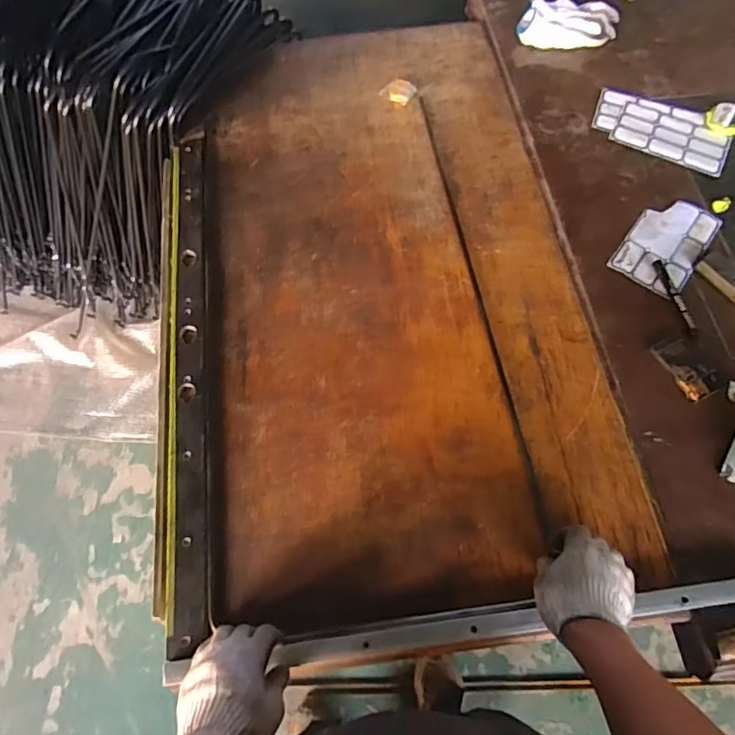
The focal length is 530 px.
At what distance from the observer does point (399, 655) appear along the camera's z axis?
618mm

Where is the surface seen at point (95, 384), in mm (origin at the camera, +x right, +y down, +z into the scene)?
(-866, 57, 1674)

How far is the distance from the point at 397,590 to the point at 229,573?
0.218 metres

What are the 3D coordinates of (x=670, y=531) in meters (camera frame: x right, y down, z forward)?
(0.412, 0.224, 0.708)

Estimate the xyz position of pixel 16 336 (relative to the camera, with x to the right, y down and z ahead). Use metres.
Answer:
(-1.141, -0.096, 1.720)

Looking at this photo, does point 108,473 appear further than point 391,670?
Yes

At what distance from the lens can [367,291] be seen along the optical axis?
87.7cm

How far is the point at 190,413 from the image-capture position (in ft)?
2.509

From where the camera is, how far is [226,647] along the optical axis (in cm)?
55.1

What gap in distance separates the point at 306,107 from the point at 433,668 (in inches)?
50.55

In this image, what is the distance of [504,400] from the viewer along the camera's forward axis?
77.7cm

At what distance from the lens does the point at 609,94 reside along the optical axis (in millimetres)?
1088

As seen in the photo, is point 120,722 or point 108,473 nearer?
point 120,722

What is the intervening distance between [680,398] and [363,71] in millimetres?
873

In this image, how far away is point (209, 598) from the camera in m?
0.649

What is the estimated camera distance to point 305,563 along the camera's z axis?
67.9 cm

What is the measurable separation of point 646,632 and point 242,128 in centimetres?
145.9

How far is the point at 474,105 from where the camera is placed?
106.8 centimetres

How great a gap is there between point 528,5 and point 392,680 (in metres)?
1.534

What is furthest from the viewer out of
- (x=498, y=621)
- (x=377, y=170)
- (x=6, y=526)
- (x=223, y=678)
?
(x=6, y=526)

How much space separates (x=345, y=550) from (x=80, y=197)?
3.743 ft

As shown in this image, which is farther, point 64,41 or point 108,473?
point 108,473

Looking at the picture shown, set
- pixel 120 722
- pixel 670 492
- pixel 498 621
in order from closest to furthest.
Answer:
1. pixel 498 621
2. pixel 670 492
3. pixel 120 722
